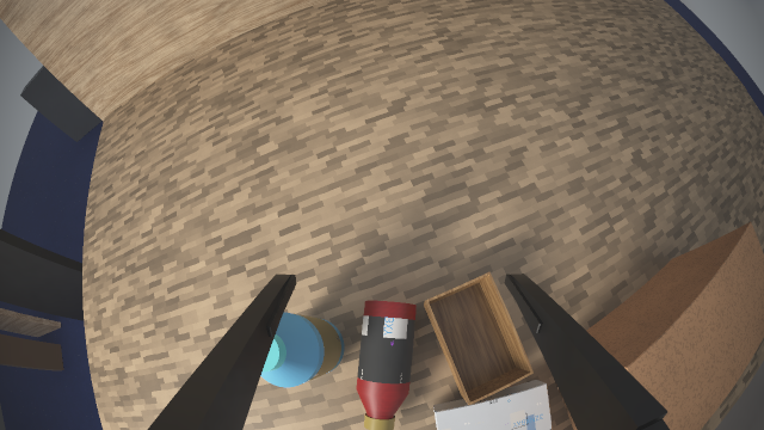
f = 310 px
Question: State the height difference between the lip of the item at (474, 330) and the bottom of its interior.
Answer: 4.6 cm

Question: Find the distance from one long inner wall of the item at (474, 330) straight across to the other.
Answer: 6.4 cm

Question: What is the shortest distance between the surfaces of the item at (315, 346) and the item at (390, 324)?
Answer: 2.2 cm

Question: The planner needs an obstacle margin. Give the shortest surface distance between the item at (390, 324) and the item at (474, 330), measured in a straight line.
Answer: 0.8 cm

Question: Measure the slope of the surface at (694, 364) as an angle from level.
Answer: 0°

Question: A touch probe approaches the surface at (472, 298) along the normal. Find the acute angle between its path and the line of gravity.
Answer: 0°

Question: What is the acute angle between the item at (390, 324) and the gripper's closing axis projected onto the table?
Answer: 85°

